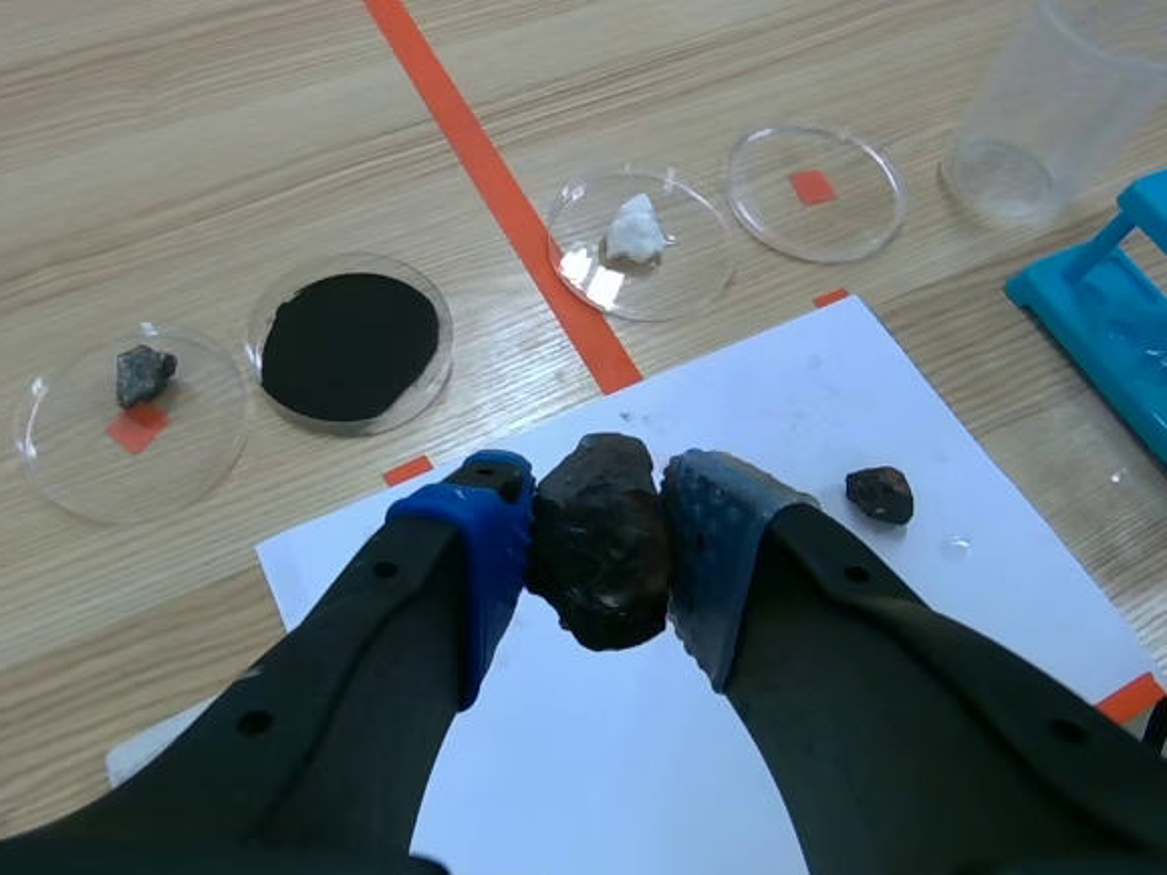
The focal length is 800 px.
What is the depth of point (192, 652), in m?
0.28
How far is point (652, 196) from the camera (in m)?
0.39
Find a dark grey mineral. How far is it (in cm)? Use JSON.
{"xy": [144, 371], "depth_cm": 31.1}
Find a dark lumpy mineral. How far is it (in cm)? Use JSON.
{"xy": [599, 549], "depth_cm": 12.9}
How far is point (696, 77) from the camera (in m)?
0.43
